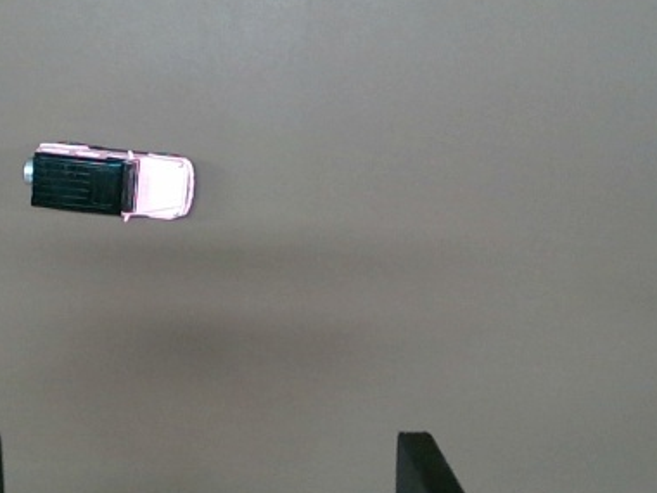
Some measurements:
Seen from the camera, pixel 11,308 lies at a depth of 22.8 in.
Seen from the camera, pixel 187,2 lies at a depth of 21.3 in.
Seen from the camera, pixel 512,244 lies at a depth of 24.8 in.
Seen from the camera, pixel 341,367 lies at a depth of 25.0 in.
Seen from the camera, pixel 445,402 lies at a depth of 25.8 in.
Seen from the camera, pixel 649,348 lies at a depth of 26.3 in.
